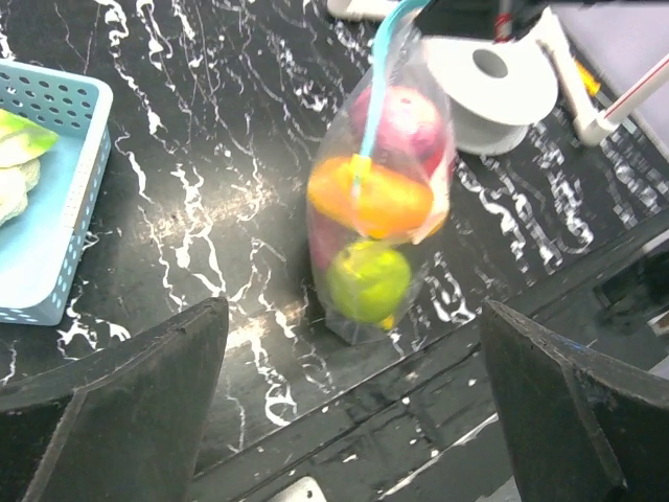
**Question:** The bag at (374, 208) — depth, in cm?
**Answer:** 32.1 centimeters.

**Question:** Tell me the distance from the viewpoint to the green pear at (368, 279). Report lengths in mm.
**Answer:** 346 millimeters.

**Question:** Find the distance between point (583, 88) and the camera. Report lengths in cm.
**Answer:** 68.0 centimeters.

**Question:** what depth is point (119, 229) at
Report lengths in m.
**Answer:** 0.439 meters.

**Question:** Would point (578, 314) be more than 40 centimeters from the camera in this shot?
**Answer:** Yes.

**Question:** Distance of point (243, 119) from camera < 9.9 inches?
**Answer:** No.

